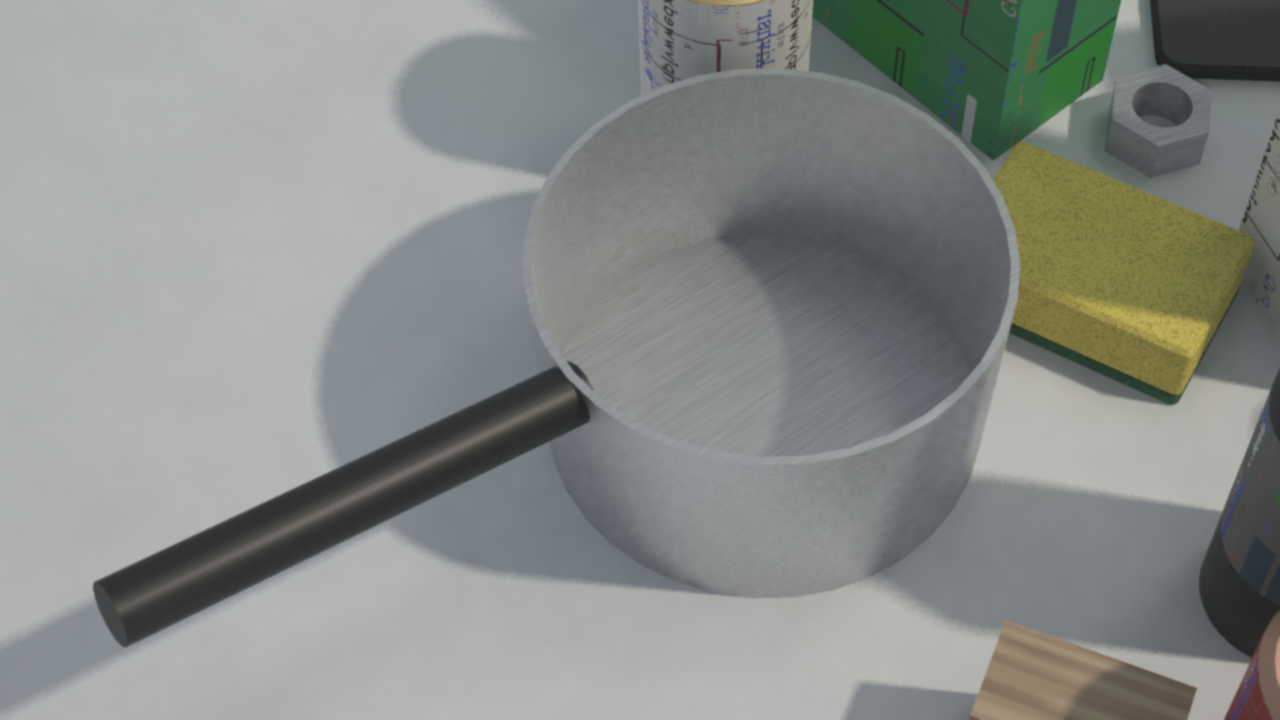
distance from camera to the nut at <1164, 102> in cm?
Answer: 88.9 cm
Is the camera more than 190 cm away from the pot at <711, 332>? True or false?
Answer: False
how far between the surface at <995, 400> and the sponge at <1117, 272>
Measure in cm.
Answer: 6.6 cm
What is the distance between the nut at <1164, 102> and the pot at <711, 332>, measured point to point in cm?
Answer: 21.8 cm
